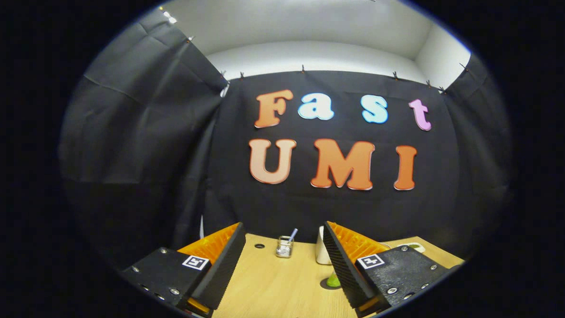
the surface at (266,268) / the white cup at (321,252) distance ... 0.23 meters
Euclidean distance the surface at (224,68) to the surface at (259,64) ... 0.49 meters
the surface at (266,268) depth (from camera) ... 0.47 meters
distant one of the surface at (259,64), the white cup at (321,252) ... the surface at (259,64)
the surface at (288,159) range from camera ... 0.89 meters
sensor-to-surface at (224,68) distance ... 1.46 meters
